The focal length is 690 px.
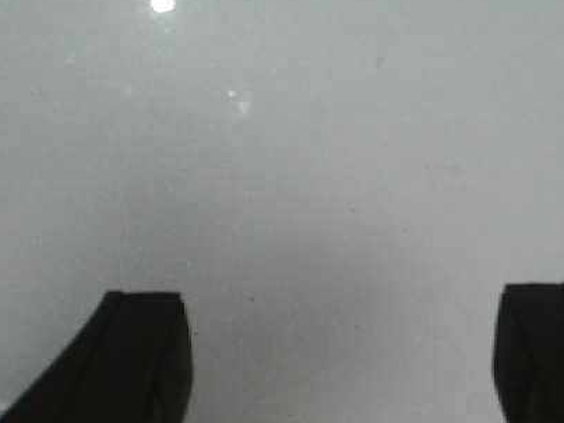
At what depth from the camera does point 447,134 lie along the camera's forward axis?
31.5 cm

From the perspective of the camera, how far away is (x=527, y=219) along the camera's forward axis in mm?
304

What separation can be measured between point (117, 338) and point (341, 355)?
198 mm

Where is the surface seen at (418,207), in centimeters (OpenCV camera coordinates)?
(6.1, -0.2, 30.5)

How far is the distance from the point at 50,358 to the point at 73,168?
0.079 metres

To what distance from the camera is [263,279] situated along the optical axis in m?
0.296

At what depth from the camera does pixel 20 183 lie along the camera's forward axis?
30.5 centimetres

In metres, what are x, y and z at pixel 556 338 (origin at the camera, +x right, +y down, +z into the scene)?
(0.038, 0.018, 0.096)

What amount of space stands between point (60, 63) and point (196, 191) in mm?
89

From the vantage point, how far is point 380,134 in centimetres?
31.4

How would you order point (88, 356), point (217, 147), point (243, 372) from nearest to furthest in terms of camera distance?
point (88, 356)
point (243, 372)
point (217, 147)

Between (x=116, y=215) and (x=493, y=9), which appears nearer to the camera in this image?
(x=116, y=215)

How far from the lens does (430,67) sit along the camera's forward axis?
0.324m

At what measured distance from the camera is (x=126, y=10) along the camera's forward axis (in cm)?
32.9

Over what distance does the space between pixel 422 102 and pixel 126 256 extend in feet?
0.493

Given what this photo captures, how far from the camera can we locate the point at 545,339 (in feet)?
0.317

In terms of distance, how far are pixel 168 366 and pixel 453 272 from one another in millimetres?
217

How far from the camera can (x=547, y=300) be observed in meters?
0.104

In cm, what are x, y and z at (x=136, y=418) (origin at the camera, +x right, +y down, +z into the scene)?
(-1.7, 2.4, 8.5)

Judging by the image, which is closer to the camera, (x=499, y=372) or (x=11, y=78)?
(x=499, y=372)

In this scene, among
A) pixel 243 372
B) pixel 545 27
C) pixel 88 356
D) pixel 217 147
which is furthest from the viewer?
pixel 545 27

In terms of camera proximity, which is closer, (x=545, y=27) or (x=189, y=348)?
(x=189, y=348)

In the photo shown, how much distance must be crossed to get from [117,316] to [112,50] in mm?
243
